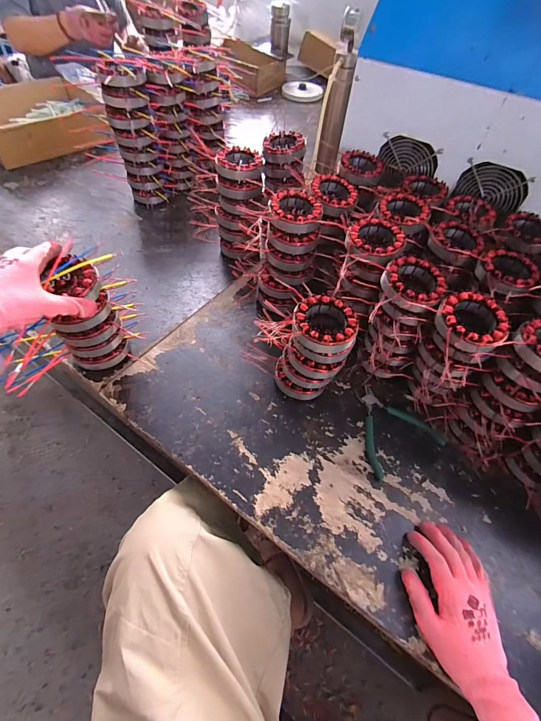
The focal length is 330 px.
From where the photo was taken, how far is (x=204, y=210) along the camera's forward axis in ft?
2.288

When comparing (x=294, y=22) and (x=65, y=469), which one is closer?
(x=65, y=469)

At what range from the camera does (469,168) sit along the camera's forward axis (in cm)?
60.0

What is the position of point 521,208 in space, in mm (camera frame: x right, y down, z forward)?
(448, -271, 595)

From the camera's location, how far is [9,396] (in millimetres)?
1135

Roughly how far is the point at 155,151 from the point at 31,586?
3.618 feet

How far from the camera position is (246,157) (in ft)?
2.081

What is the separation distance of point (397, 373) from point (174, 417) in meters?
0.376

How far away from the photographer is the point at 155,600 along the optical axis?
383 mm

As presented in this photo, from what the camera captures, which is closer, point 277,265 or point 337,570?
point 337,570

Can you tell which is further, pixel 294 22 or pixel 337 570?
pixel 294 22

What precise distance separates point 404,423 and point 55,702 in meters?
0.961

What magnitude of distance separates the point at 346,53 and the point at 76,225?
2.165ft

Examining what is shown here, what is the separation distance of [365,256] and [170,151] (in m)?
0.570

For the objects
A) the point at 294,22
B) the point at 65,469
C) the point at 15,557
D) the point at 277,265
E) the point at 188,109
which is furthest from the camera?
the point at 294,22

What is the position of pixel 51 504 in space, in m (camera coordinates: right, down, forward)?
(-0.623, 0.411, 0.951)

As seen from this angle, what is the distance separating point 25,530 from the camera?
0.913 m

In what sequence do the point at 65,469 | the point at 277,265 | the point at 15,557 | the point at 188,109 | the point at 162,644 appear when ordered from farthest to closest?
the point at 65,469 > the point at 15,557 > the point at 188,109 > the point at 277,265 > the point at 162,644

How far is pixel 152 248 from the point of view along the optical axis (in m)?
0.744

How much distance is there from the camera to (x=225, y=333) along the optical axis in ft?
2.011

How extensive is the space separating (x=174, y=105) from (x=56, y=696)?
1.309 metres

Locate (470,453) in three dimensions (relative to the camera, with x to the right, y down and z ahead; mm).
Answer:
(307, 143, 511)

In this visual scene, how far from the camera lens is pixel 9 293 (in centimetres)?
34.6
